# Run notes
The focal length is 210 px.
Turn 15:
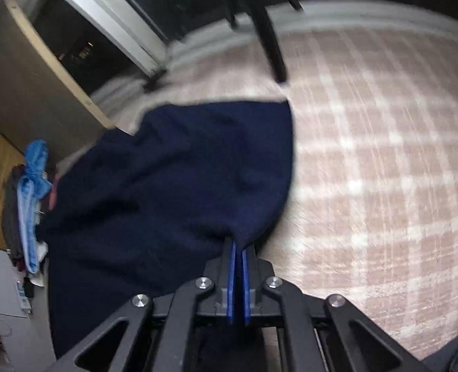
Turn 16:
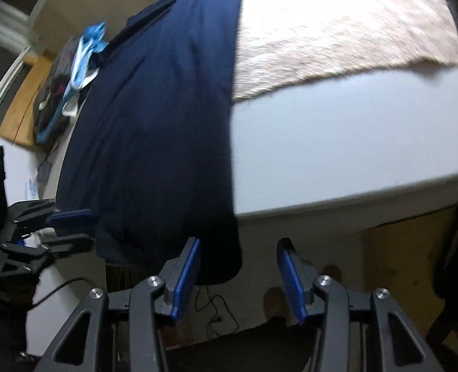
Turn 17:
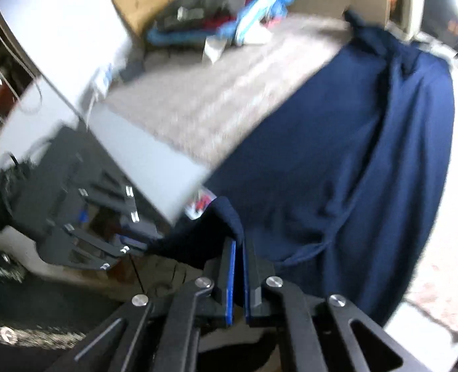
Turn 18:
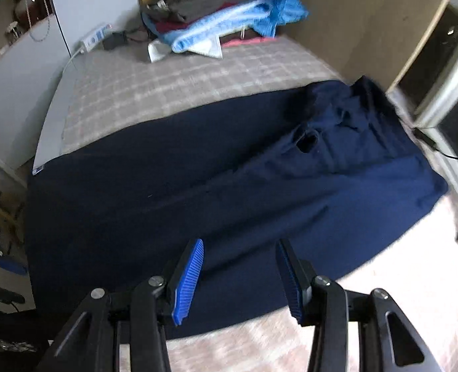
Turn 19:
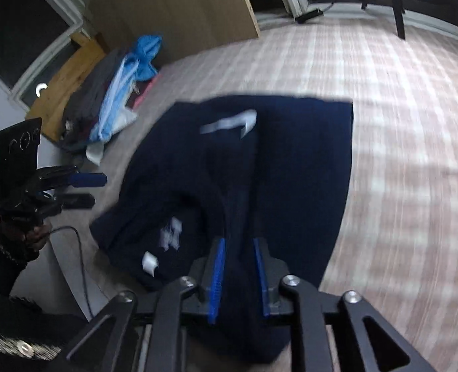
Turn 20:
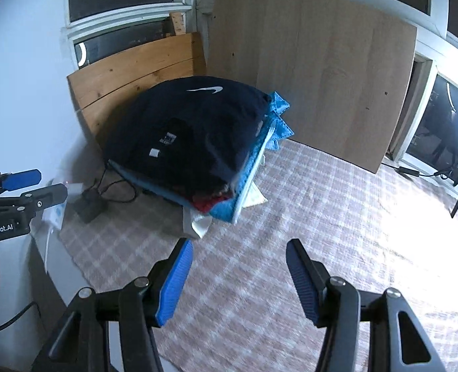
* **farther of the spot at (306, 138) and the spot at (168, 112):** The spot at (306, 138).
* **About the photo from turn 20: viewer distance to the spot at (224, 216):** 31.3 centimeters.
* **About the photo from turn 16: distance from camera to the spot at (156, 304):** 6.6 centimeters.
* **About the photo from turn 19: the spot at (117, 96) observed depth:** 38.7 centimeters.
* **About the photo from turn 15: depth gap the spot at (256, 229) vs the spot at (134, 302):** 5.8 centimeters.
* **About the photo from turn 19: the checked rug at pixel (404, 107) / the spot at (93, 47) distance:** 93.6 centimeters.
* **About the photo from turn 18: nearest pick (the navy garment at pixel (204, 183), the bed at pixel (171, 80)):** The navy garment.
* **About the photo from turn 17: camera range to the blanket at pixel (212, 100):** 29.5 centimeters.
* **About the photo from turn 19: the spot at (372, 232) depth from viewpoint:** 13.0 centimeters.
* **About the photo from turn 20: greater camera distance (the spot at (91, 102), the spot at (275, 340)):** The spot at (91, 102).
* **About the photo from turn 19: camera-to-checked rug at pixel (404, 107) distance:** 15.3 centimeters.
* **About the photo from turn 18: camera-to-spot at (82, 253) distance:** 17.7 centimeters.
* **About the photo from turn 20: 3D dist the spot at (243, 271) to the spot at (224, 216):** 9.0 centimeters.
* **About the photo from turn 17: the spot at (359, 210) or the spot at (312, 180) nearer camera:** The spot at (359, 210).
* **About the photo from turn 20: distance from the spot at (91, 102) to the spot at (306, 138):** 54.6 centimeters.
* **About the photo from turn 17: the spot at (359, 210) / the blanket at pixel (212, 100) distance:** 25.2 centimeters.
